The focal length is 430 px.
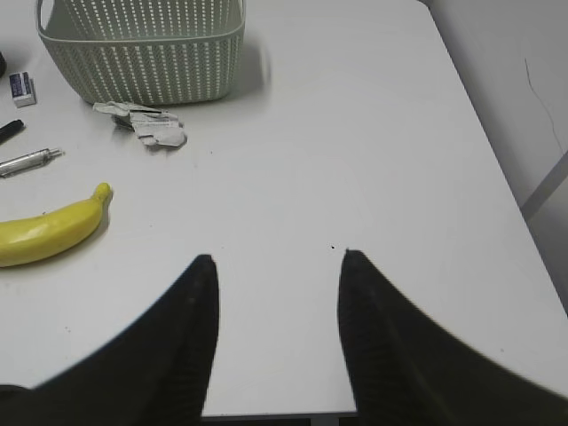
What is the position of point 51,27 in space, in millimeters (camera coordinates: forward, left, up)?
(431, 229, 167)

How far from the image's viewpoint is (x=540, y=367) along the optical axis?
336mm

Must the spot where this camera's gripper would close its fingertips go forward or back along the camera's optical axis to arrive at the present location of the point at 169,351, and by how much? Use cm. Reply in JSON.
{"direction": "back", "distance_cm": 4.7}

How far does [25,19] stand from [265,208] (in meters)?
0.441

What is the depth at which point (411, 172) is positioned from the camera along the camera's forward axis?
1.478 ft

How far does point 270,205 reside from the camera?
16.28 inches

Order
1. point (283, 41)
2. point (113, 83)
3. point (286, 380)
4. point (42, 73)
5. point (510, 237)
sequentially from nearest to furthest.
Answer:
point (286, 380), point (510, 237), point (113, 83), point (42, 73), point (283, 41)

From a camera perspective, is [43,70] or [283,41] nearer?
[43,70]

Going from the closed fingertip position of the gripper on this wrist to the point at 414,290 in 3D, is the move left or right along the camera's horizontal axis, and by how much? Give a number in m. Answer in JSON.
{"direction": "right", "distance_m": 0.110}

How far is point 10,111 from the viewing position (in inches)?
18.57

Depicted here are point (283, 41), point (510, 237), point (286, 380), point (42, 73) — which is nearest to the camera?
point (286, 380)

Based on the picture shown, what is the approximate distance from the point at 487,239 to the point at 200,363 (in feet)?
1.218

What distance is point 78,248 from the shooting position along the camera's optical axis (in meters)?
0.374

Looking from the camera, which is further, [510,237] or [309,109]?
[309,109]

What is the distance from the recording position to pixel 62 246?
358 mm

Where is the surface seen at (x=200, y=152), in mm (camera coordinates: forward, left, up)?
(451, 89, 47)

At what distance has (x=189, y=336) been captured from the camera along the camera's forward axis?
0.087m

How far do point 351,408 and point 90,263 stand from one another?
237 mm

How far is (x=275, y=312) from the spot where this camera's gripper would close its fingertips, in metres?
0.238

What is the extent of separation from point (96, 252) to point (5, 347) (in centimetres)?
9.3

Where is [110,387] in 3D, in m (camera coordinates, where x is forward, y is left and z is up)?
(0.063, 0.025, -0.027)

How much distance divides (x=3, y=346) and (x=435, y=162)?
1.371ft

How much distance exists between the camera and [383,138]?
1.573 ft

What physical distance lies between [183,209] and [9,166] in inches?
6.82

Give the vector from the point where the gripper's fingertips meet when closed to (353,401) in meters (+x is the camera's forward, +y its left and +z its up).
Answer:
(0.192, -0.050, -0.120)

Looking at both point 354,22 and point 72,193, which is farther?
point 354,22

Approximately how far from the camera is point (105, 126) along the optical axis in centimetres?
46.6
